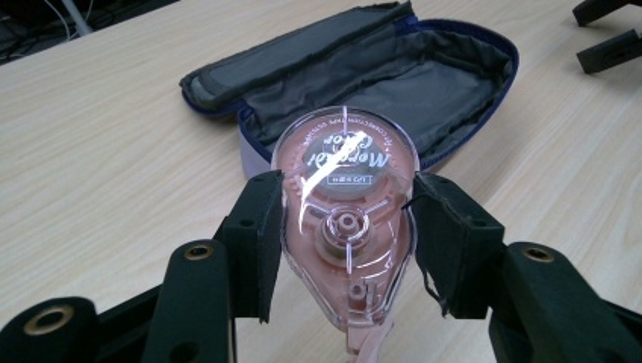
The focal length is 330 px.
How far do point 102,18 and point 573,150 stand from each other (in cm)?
270.6

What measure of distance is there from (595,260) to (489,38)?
181 mm

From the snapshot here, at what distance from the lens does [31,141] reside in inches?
10.95

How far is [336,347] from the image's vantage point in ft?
0.55

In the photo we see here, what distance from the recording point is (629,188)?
0.725 feet

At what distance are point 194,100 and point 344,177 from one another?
0.21 meters

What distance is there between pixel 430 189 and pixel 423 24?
25.9cm

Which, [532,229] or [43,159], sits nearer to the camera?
[532,229]

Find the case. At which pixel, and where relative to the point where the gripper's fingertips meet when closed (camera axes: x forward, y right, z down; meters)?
[394, 83], offset (0.176, 0.055, -0.092)

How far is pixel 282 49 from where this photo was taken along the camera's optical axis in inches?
12.19

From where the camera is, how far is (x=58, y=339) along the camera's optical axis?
1.95 inches

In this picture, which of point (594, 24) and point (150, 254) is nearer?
point (150, 254)

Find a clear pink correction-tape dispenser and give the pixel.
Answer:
[345,220]

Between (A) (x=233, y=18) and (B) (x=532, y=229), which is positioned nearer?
(B) (x=532, y=229)

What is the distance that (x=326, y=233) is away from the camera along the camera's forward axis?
0.09m

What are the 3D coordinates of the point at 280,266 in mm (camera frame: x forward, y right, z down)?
(196, -23, 52)

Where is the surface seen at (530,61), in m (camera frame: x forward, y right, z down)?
(0.323, 0.210, -0.119)

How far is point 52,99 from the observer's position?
0.32 metres

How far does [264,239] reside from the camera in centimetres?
7.3
